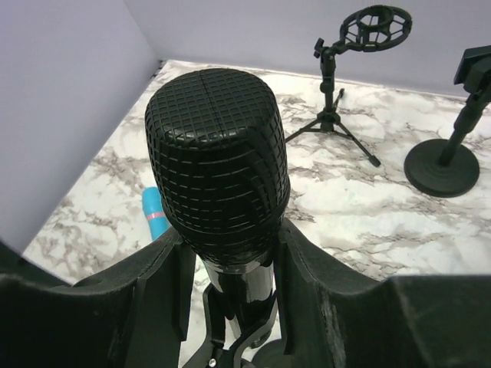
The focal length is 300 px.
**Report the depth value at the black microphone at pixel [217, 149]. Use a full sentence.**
The distance between the camera and the black microphone at pixel [217, 149] comes out to 7.8 centimeters.

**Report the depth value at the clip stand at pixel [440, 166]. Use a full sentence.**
The distance between the camera and the clip stand at pixel [440, 166] comes out to 48.8 centimeters.

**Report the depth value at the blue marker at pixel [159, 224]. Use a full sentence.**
The distance between the camera and the blue marker at pixel [159, 224] comes out to 54.9 centimeters.

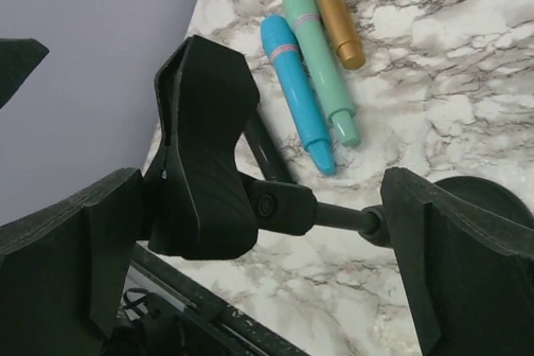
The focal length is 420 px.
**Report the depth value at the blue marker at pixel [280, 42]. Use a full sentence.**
The distance between the camera and the blue marker at pixel [280, 42] comes out to 51.9 centimeters.

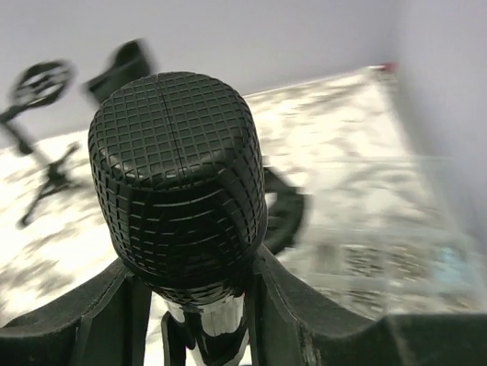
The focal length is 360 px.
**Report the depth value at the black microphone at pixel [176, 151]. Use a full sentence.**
The distance between the camera and the black microphone at pixel [176, 151] comes out to 8.2 centimeters.

